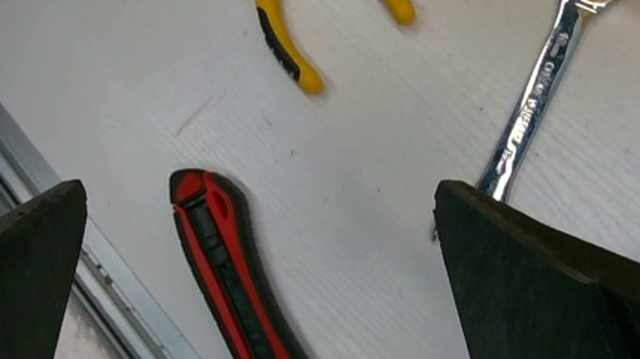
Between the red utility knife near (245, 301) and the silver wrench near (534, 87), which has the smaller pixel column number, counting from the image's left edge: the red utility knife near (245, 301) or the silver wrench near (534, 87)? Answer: the red utility knife
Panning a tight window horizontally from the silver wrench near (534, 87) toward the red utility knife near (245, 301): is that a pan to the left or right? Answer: left
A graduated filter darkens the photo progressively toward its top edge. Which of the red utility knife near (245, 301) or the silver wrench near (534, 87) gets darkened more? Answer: the silver wrench
